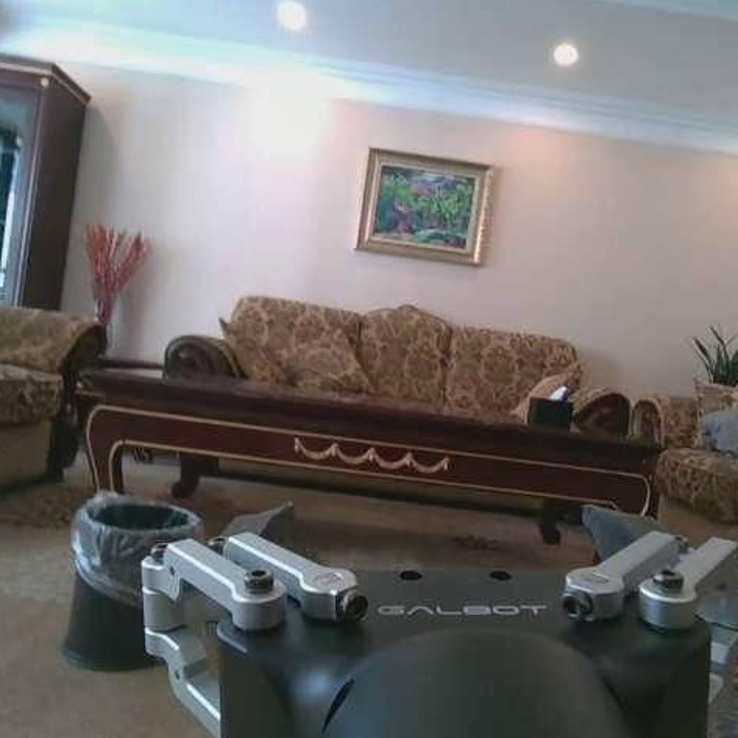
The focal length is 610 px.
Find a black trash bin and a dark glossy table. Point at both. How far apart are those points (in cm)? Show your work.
Black trash bin: at (124, 568), depth ≈ 111.0 cm
Dark glossy table: at (373, 443), depth ≈ 178.9 cm
Offset in the image plane ≈ 44.3 cm
Depth offset = 178.9 − 111.0 = 67.9 cm
Total distance = √(offset in the image plane² + depth offset²) = √(44.3² + 67.9²) = 81.1 cm
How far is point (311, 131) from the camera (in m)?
3.856
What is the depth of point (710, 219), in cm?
392.3
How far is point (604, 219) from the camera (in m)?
3.906
